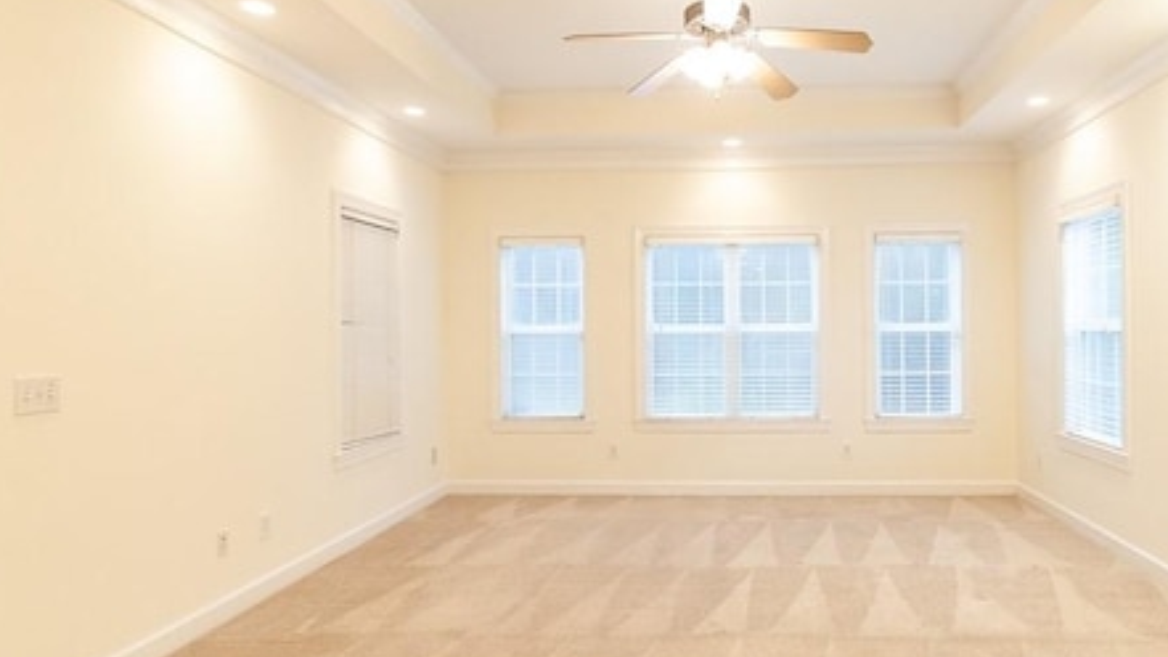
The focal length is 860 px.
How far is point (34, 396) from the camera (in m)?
2.888
